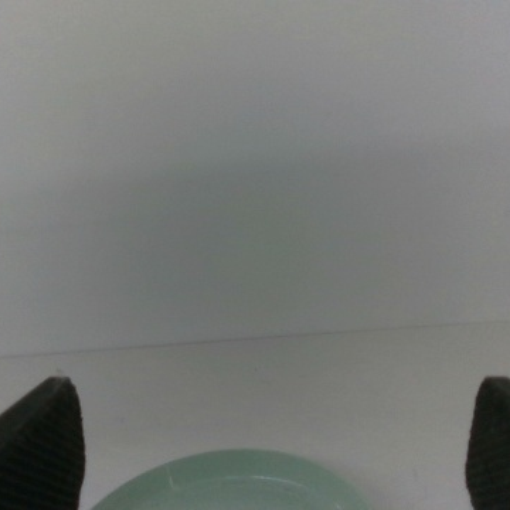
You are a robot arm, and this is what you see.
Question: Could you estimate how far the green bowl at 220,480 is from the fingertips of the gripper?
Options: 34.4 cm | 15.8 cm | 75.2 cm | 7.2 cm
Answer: 34.4 cm

